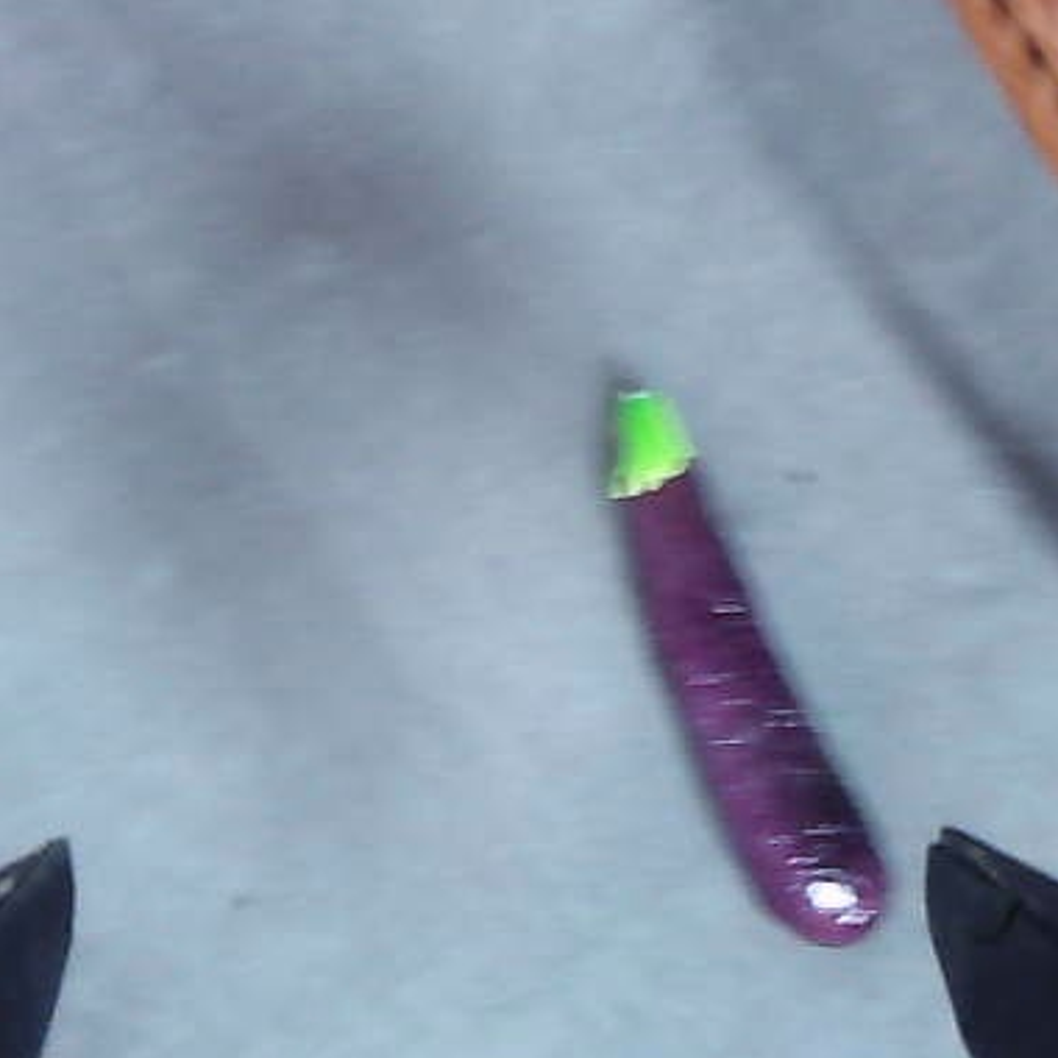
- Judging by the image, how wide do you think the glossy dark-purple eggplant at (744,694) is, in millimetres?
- about 32 millimetres
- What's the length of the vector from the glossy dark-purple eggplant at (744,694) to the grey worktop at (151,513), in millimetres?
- about 197 millimetres
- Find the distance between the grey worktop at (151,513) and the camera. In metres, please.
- about 0.409 metres
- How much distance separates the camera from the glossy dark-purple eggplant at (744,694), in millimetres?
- about 366 millimetres
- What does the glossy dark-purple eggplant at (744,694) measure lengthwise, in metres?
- about 0.178 metres
